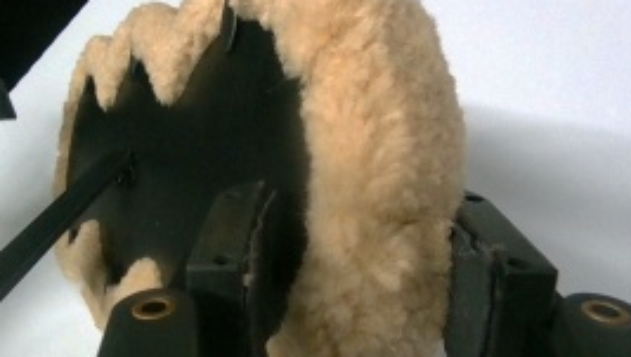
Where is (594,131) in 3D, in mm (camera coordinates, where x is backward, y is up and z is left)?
(-209, 19, -111)

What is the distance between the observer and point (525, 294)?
0.073 m

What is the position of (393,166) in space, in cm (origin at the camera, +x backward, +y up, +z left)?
(-8.7, 0.2, -1.3)

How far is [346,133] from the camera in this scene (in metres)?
0.091

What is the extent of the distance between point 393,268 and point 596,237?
0.429 ft

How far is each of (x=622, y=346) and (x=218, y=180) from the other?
4.07 inches

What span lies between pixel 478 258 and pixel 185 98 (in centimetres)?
11.6

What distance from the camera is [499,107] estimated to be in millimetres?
235

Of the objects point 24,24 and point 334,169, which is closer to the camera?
point 334,169

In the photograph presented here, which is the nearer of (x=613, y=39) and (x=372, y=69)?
(x=372, y=69)

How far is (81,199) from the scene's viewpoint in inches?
7.55

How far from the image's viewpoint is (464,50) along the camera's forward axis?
0.263 m

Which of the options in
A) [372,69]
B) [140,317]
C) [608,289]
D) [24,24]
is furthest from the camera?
[24,24]

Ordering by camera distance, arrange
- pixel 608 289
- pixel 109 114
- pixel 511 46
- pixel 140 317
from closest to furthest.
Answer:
1. pixel 140 317
2. pixel 608 289
3. pixel 109 114
4. pixel 511 46

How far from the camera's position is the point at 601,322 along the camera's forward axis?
0.224ft

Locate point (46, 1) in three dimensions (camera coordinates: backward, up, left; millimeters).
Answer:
(-551, 191, 291)

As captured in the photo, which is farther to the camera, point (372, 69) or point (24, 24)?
point (24, 24)

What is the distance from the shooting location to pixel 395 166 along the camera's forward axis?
0.285 ft

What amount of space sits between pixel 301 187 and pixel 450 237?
0.029 meters

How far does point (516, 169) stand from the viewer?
214 mm

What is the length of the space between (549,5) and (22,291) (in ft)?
1.119

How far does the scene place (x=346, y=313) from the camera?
90 millimetres
